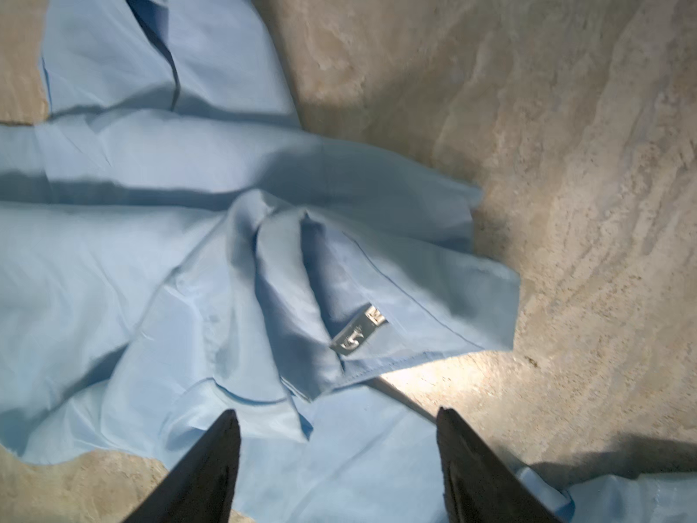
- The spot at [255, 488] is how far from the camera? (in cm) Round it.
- 28 centimeters
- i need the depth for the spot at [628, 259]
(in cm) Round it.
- 17 centimeters
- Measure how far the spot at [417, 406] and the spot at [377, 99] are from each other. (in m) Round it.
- 0.20 meters
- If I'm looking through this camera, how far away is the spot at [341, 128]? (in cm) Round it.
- 19 centimeters
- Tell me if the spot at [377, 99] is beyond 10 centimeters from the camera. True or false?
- True
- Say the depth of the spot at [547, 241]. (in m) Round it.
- 0.18 meters
